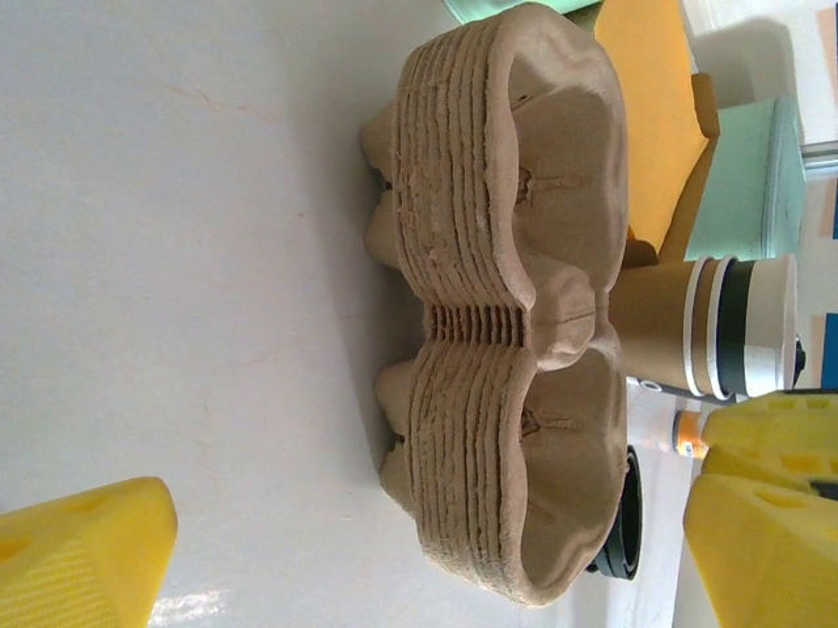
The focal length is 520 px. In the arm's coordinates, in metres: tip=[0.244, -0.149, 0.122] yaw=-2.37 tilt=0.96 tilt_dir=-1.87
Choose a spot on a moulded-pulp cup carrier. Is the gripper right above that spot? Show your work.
Moulded-pulp cup carrier: pixel (458, 262)
Going straight down, the gripper lands at: (164, 417)
Gap right in the image ≈ 0.067 m
Gap up in the image ≈ 0.048 m
Image right, in the arm's axes = (cos(yaw), sin(yaw)) = (cos(-2.37), sin(-2.37)) = (-0.717, -0.697)
Image up, in the arm's axes = (-sin(yaw), cos(yaw)) = (0.697, -0.717)
Move = gap right · image right + gap up · image up = 0.067 · (-0.717, -0.697) + 0.048 · (0.697, -0.717) = (-0.015, -0.081) m
Target = tip + move = (0.244, -0.149) + (-0.015, -0.081) = (0.229, -0.230) m
Distance to move = √((-0.015)² + (-0.081)²) = 0.082 m
Lined up (within 0.02 m)? 0.082 ≥ 0.02, so no
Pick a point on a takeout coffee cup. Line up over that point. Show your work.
Takeout coffee cup: pixel (661, 329)
Going straight down, the gripper lands at: (164, 417)
Gap right in the image ≈ 0.248 m
Gap up in the image ≈ 0.014 m
Image right, in the arm's axes = (cos(yaw), sin(yaw)) = (cos(-2.37), sin(-2.37)) = (-0.717, -0.697)
Image up, in the arm's axes = (-sin(yaw), cos(yaw)) = (0.697, -0.717)
Move = gap right · image right + gap up · image up = 0.248 · (-0.717, -0.697) + 0.014 · (0.697, -0.717) = (-0.168, -0.183) m
Target = tip + move = (0.244, -0.149) + (-0.168, -0.183) = (0.076, -0.332) m
Distance to move = √((-0.168)² + (-0.183)²) = 0.248 m
Lined up before the move (within 0.02 m)? 0.248 ≥ 0.02, so no
